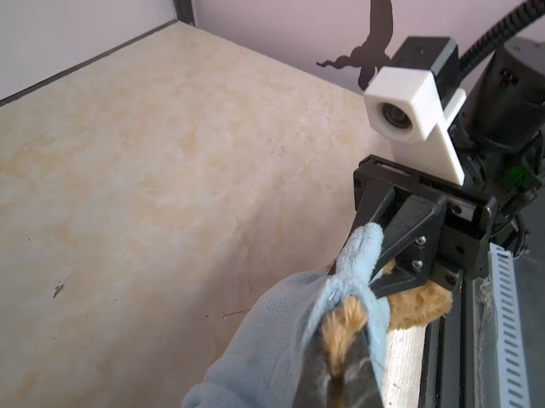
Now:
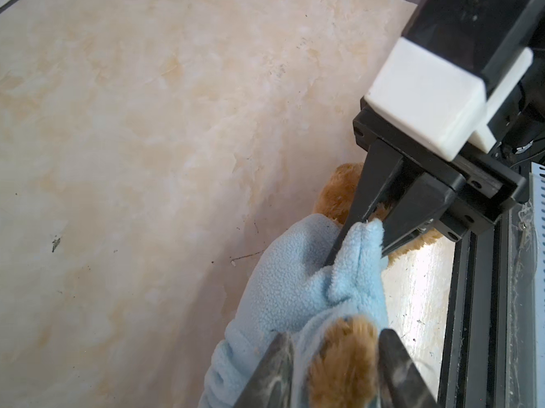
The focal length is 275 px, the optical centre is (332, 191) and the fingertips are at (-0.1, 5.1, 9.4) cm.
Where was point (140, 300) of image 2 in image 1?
[132, 351]
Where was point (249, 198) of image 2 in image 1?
[245, 258]
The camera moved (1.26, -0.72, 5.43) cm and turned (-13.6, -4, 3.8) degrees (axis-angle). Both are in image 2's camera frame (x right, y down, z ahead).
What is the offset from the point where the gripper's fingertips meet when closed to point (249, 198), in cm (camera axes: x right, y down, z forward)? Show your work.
Same point in image 1: (245, 258)
Lens distortion: small
Corrected for the turn = (245, 258) rotated by (13.6, 4, -3.8) degrees = (270, 196)
Shift in x = 270 - 249 = 21 px
Pixels from centre = 270 - 332 = -62 px
Depth = (focal length × move right - pixels from centre × move ahead) / shift = (275 × 1.26 - (-62) × 5.43) / 21 = (346.5 - (-336.66)) / 21 = 683.16 / 21 = 32.5 cm
Right of the camera ≈ -9.9 cm
Down from the camera ≈ 0.7 cm
Offset = (right, down, depth) - fingertips = (-9.9, 0.7, 32.5) - (-0.1, 5.1, 9.4) = (-9.8, -4.4, 23.1) cm
Would the fingertips close on that exact spot? no
